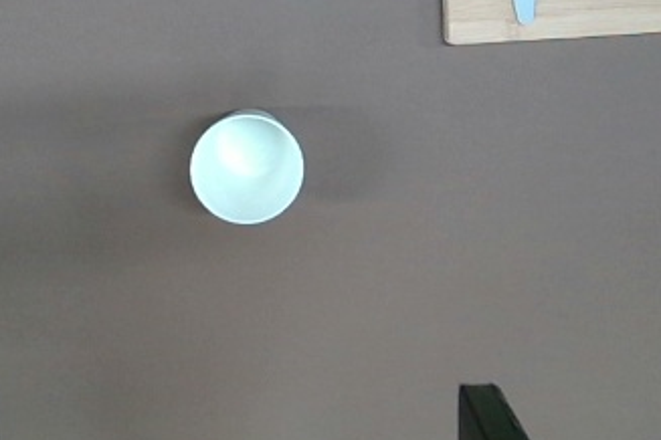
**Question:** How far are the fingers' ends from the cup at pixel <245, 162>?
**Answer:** Approximately 42.3 centimeters.

